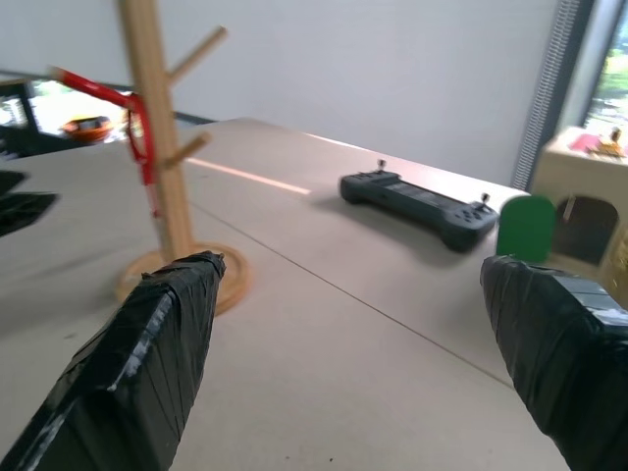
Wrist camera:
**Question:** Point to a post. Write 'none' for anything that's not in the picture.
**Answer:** [159, 147]

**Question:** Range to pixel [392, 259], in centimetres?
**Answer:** 42.1 cm

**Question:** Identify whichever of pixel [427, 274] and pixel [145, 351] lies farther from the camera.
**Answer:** Pixel [427, 274]

